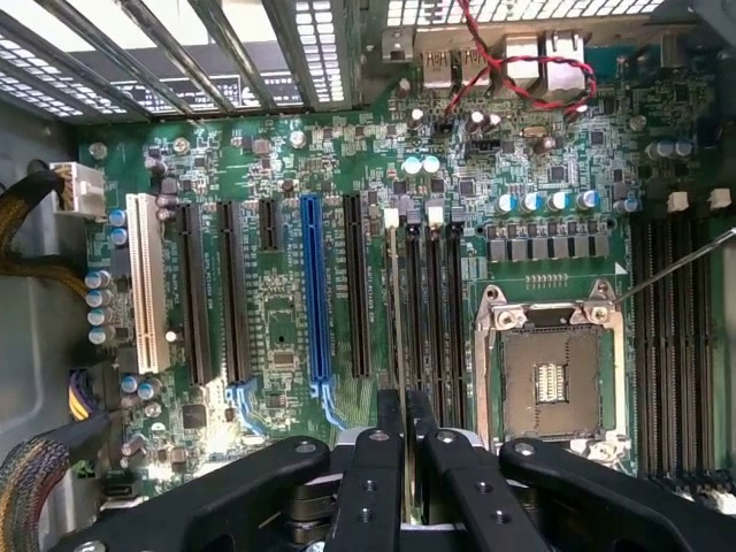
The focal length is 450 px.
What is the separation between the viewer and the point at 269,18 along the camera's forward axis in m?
0.140

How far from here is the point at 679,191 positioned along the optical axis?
0.223 m

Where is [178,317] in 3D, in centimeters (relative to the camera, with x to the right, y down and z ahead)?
(-9.6, 1.9, 23.0)

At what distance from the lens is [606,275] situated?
0.229 metres

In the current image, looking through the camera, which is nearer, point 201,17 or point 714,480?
point 201,17

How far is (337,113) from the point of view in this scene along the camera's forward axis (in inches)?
8.93

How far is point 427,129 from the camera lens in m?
0.226

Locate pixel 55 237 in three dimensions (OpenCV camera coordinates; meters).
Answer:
(-0.150, -0.021, 0.217)

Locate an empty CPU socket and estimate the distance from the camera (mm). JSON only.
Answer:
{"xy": [553, 374], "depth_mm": 230}

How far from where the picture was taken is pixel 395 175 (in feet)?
0.747

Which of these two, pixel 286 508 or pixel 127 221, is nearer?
pixel 286 508

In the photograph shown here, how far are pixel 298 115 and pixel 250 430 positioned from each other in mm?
163

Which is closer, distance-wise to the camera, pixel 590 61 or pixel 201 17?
pixel 201 17

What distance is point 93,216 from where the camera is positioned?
0.729ft

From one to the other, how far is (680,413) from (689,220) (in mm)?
98

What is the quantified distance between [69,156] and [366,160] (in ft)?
0.491

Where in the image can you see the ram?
(404, 444)

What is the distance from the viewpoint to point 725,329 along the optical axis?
0.756 feet

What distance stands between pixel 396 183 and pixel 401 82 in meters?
0.047
